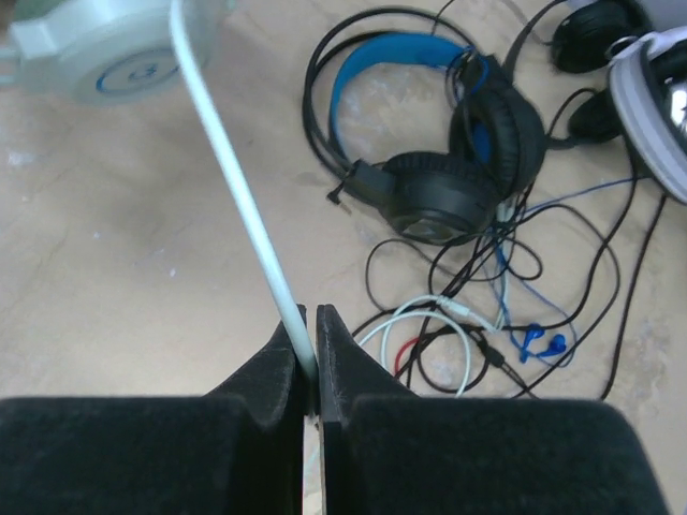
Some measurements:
How far away from the viewer does the spot at (203, 340) sit, in centimetres? No need to be exact.
About 41 centimetres.
How far away from the viewer does the spot at (381, 20) sit, in centimetres? No need to be exact.
About 47 centimetres.
How far away from the viewer does the spot at (376, 24) sit, in centimetres? No need to be exact.
About 47 centimetres.
